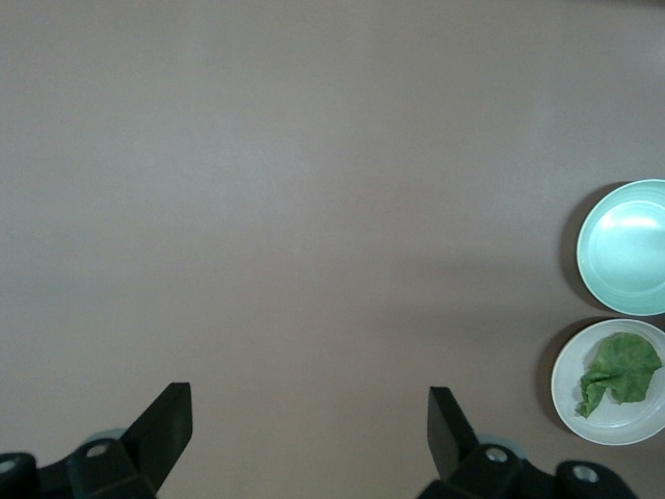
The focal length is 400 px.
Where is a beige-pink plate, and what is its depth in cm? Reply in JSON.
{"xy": [569, 400], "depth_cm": 61.9}
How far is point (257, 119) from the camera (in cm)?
60.2
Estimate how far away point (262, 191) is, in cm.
61.3
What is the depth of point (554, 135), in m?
0.589
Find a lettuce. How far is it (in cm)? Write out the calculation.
Location: (618, 369)
Opposite edges: (590, 364), (645, 395)
Size in the image = sqrt((645 - 590)**2 + (395 - 364)**2) = 63 px
Real size ~ 9.4 cm
Distance = focal length * real size / size in the image = 400 * 9.4 / 63 = 59.7 cm
